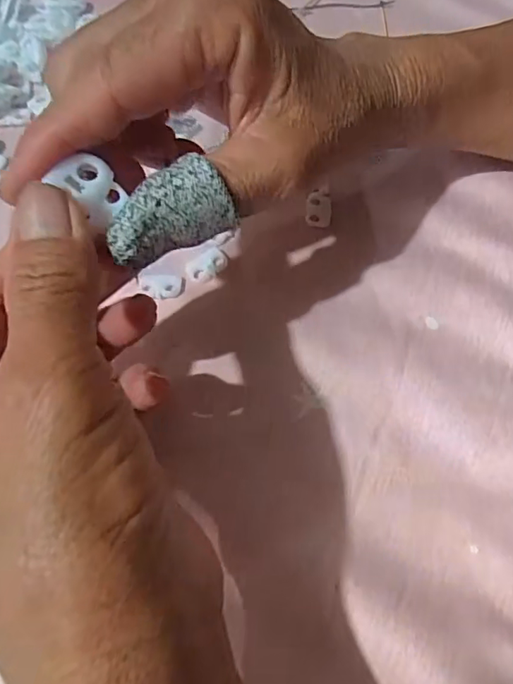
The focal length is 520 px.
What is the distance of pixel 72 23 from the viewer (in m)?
0.31

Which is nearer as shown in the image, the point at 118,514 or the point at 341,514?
the point at 118,514

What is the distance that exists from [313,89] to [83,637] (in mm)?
157

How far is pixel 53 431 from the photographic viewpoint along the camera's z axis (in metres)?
0.12

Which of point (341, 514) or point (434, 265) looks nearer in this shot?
point (341, 514)

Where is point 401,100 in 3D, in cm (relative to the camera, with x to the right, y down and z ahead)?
(5.7, -9.4, 19.0)

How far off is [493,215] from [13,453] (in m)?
0.22

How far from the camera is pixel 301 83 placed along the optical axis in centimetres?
16.1

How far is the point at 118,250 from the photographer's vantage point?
0.15 metres

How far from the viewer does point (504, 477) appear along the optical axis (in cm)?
19.1

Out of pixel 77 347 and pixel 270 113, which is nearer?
pixel 77 347

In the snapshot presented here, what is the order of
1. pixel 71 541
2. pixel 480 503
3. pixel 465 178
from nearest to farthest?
pixel 71 541
pixel 480 503
pixel 465 178

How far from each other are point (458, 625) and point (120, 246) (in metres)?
0.16

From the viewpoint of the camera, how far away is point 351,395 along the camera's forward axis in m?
0.21

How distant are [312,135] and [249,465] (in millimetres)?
122

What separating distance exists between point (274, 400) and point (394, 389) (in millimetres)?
49

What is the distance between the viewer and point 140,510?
12.1 centimetres

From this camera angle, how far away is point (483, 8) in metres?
0.31

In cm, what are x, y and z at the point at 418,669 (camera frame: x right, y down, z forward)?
(5.2, 10.1, 16.4)

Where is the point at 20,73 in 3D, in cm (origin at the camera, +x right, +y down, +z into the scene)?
(-12.6, -14.8, 29.7)

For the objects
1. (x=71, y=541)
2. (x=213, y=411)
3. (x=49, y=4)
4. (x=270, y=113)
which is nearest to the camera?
(x=71, y=541)

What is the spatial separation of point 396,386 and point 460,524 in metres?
0.06

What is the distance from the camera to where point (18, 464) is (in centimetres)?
11.5
